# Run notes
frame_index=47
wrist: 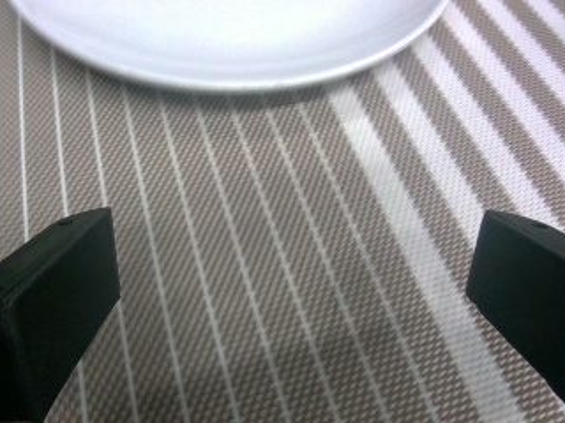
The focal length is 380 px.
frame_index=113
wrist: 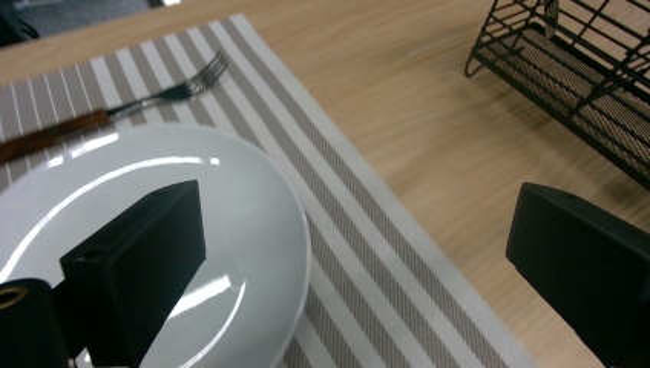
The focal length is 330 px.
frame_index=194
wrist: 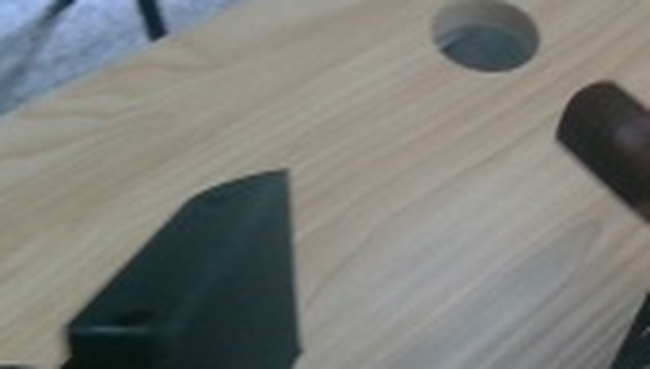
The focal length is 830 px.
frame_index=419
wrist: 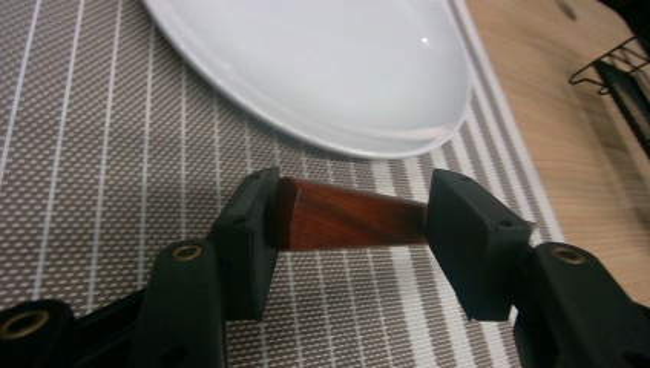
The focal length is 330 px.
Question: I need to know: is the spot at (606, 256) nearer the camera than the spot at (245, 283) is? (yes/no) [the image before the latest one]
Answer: No

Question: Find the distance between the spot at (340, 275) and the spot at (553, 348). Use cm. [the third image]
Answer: 8.0

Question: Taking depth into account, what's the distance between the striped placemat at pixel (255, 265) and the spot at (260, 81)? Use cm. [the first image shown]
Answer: 6.1

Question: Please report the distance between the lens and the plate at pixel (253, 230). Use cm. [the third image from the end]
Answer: 21.6

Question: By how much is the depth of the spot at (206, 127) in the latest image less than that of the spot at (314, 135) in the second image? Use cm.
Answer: 12.8

